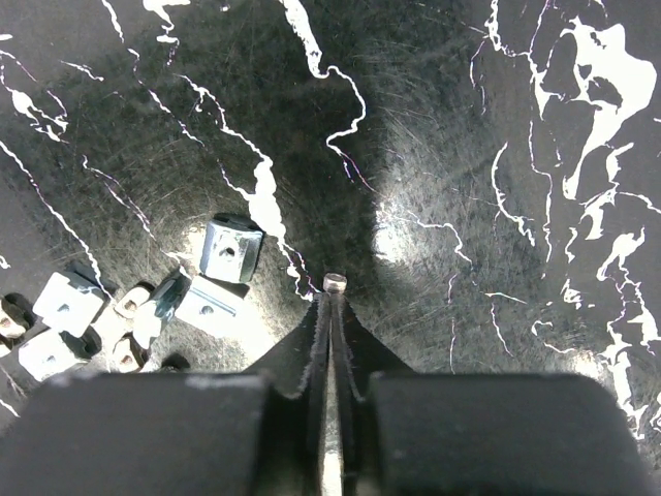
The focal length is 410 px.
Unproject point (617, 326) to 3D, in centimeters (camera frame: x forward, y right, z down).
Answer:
(16.5, 11.6, 3.0)

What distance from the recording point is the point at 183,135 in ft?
0.446

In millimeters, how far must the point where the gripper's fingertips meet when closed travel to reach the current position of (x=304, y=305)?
13

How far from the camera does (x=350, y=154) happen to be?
140 millimetres

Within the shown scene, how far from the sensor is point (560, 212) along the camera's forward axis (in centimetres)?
14.9

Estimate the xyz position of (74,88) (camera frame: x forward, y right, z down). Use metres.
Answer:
(0.130, -0.084, -0.053)

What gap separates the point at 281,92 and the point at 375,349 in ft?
0.291

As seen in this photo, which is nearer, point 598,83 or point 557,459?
point 557,459

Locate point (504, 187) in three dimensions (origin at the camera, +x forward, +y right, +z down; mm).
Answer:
(145, 61, -23)

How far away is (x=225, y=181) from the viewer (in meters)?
0.141

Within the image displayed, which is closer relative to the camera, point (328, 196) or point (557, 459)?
point (557, 459)

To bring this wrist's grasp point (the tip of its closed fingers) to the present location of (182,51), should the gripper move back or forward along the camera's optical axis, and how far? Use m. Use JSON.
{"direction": "back", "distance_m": 0.021}

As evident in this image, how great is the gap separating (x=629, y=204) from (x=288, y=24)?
0.137 metres

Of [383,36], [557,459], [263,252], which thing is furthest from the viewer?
[263,252]

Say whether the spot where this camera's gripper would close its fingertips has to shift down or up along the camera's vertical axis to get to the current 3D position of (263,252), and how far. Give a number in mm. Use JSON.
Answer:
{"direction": "up", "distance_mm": 19}

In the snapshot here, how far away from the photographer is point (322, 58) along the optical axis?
130mm

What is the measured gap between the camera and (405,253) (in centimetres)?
15.2

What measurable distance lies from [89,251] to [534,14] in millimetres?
173

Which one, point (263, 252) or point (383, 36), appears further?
point (263, 252)

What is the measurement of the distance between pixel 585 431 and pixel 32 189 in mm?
169

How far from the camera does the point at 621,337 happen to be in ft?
0.547

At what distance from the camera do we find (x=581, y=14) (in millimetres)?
129

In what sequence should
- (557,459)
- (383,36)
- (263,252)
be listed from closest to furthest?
(557,459) < (383,36) < (263,252)

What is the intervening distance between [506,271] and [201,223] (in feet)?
0.380

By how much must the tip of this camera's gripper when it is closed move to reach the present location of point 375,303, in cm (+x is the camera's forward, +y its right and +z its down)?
(0.9, 1.8, 0.0)

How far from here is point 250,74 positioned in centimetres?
13.1

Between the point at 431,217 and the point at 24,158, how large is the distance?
5.62 inches
